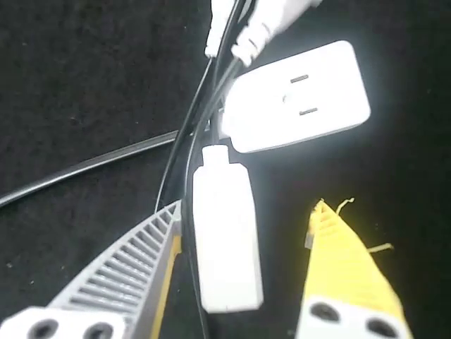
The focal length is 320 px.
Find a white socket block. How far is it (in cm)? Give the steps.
Location: (299, 99)
Edges: (222, 120), (361, 79)
Apparent size = sqrt((361 - 222)^2 + (120 - 79)^2) = 145 px
Real size: about 5.0 cm
Distance = focal length * real size / apparent size = 320 * 5.0 / 145 = 11.0 cm
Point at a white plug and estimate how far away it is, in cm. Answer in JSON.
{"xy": [224, 241], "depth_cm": 10.3}
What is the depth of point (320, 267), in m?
0.090
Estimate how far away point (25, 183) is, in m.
0.145
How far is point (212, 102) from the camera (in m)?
0.115
